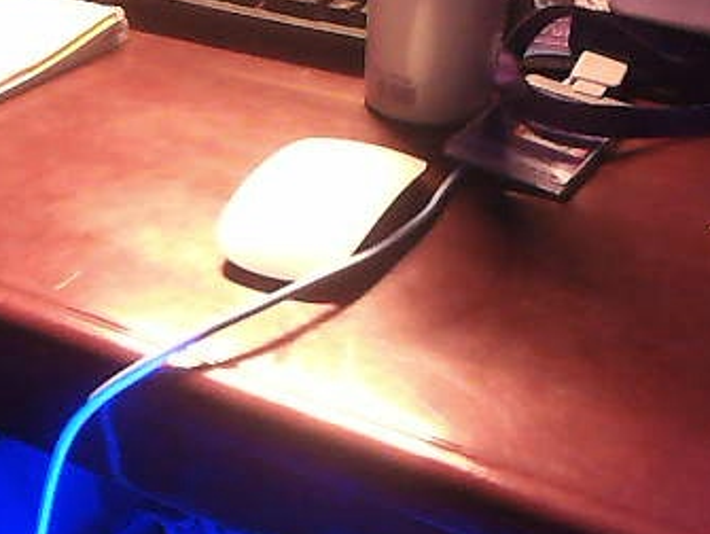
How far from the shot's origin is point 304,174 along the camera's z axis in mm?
392

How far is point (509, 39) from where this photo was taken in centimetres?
53.1

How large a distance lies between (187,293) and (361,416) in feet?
0.291

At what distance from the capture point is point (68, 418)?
1.094 ft

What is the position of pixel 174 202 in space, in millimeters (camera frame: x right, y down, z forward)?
(-75, -27, 403)

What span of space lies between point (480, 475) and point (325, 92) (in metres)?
0.280

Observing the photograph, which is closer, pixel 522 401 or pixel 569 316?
pixel 522 401

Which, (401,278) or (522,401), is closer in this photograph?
(522,401)

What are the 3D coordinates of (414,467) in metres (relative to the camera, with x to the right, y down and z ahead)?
(0.018, 0.059, 0.282)

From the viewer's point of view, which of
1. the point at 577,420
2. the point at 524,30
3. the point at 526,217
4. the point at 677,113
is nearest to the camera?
the point at 577,420

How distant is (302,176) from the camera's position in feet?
1.279

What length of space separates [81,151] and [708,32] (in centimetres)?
32.6

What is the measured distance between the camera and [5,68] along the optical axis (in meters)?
0.487

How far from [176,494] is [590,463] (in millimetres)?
145

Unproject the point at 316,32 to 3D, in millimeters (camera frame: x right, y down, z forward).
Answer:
(-21, -125, 533)

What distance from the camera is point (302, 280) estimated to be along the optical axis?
0.335m

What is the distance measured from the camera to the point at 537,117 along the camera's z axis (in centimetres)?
46.5

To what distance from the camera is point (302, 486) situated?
30.2 cm

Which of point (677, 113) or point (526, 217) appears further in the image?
point (677, 113)

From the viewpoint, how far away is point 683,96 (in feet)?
1.659

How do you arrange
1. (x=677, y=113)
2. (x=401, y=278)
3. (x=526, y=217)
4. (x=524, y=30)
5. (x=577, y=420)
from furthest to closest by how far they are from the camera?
(x=524, y=30) → (x=677, y=113) → (x=526, y=217) → (x=401, y=278) → (x=577, y=420)

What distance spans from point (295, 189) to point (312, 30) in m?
0.178

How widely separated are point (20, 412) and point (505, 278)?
0.187 metres
